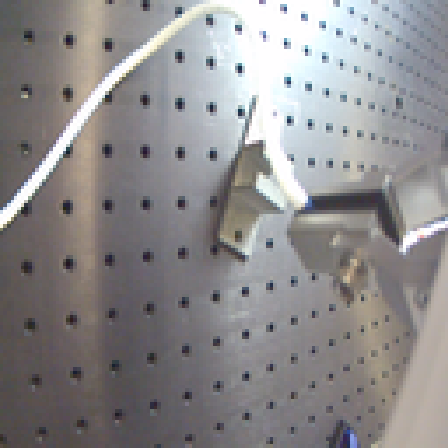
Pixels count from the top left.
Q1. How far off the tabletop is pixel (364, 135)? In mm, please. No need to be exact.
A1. Its height is 0 millimetres.

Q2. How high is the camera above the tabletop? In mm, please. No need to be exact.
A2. It's 206 millimetres up.

